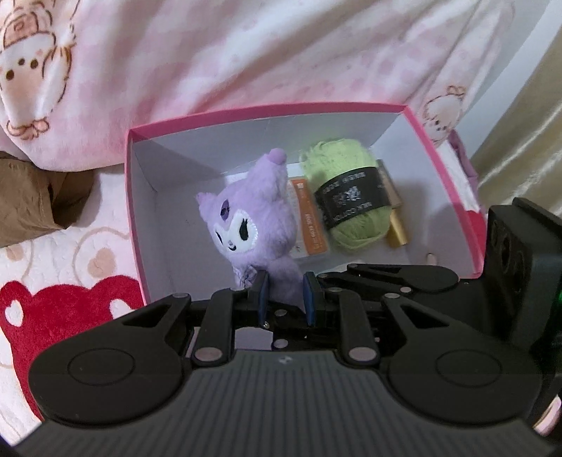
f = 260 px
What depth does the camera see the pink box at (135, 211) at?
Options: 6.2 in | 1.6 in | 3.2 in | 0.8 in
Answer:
6.2 in
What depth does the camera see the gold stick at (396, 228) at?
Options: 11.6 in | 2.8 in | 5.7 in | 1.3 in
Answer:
11.6 in
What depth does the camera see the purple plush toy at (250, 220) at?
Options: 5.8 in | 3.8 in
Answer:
5.8 in
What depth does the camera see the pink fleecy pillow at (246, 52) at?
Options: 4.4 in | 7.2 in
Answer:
7.2 in
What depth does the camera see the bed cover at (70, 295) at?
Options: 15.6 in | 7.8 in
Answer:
7.8 in
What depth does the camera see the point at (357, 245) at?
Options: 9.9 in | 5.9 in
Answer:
9.9 in
